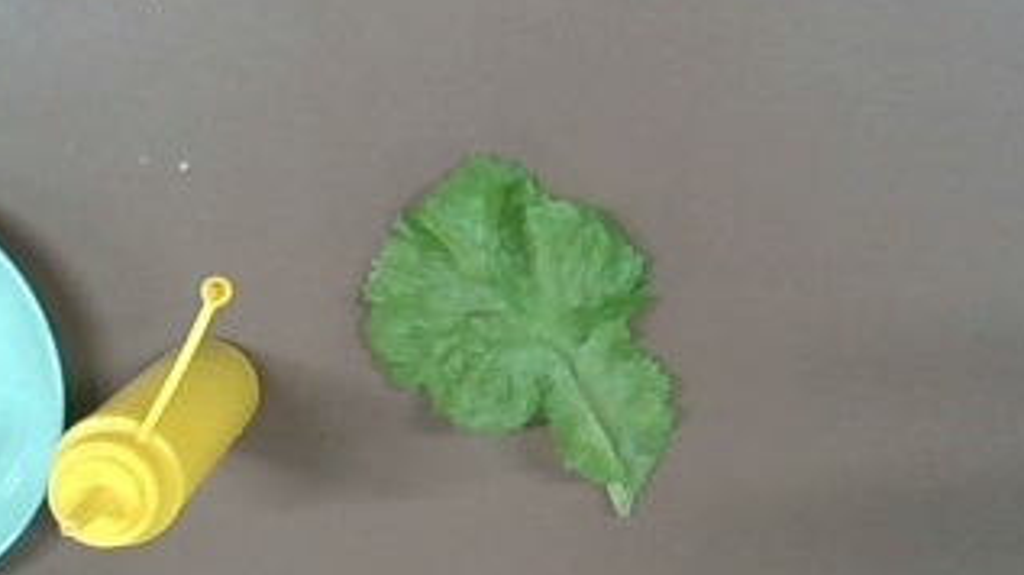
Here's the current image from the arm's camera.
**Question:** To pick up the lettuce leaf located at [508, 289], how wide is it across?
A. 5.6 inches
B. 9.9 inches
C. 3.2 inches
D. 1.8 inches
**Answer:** A

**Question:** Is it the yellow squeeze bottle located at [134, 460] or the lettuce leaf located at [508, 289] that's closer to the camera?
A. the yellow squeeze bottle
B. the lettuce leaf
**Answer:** A

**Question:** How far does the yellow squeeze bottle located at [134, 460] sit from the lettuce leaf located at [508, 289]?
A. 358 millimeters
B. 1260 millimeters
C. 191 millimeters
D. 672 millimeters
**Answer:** C

